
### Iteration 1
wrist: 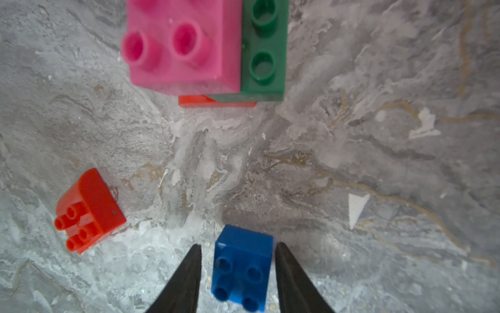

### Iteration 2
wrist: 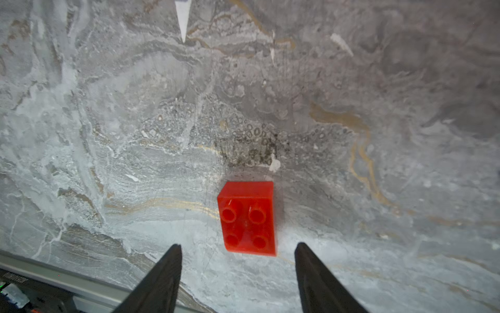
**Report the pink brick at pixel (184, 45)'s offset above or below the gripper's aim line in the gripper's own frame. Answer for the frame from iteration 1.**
up 3.6in

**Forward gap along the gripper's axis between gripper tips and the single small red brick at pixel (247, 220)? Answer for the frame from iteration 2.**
approximately 0.6in

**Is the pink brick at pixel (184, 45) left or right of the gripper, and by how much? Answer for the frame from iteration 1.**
left 0.7in

